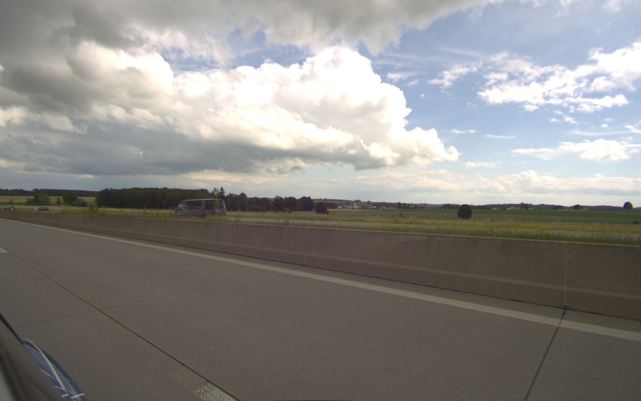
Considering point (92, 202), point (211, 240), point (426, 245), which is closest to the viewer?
point (426, 245)

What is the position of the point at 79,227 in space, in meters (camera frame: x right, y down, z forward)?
(-14.59, 1.67, 20.61)

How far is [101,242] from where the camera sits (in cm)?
1323

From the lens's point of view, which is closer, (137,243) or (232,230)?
(232,230)

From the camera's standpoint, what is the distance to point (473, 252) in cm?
557

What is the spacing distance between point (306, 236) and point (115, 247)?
25.0 feet

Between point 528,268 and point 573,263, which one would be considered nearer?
point 573,263

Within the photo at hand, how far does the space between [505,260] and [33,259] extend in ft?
38.1

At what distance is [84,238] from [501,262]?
16.7 m

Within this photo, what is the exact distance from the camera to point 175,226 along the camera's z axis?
490 inches

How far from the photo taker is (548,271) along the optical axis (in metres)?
4.85

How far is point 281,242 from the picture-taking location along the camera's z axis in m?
8.59

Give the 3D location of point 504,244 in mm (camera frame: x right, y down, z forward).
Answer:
(2987, 692, 5273)

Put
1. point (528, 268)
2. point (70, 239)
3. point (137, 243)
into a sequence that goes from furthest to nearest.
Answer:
point (70, 239) > point (137, 243) > point (528, 268)

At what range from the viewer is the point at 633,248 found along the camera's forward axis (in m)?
4.30

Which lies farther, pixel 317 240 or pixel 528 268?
pixel 317 240

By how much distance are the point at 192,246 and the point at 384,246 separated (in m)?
7.40

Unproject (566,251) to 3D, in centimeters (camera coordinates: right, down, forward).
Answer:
(358, 73, 475)

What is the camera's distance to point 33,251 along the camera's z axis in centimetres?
1095

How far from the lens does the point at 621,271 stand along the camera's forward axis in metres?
4.34

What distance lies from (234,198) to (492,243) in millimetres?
15480

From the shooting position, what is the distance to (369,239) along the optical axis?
6.90 meters

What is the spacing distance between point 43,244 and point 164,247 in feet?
18.0
